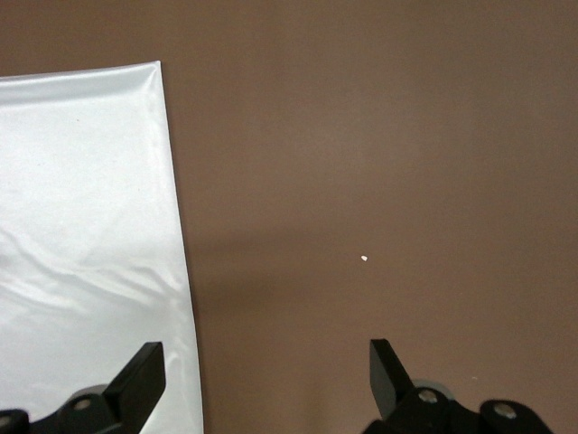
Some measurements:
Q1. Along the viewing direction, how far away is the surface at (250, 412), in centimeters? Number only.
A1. 62.2

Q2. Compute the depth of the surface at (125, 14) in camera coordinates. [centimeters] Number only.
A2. 55.4

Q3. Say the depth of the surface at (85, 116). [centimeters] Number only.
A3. 57.0

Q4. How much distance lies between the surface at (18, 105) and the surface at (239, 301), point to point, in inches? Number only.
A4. 19.2

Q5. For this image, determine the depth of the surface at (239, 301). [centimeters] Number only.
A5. 60.1

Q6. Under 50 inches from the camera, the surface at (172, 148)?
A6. yes

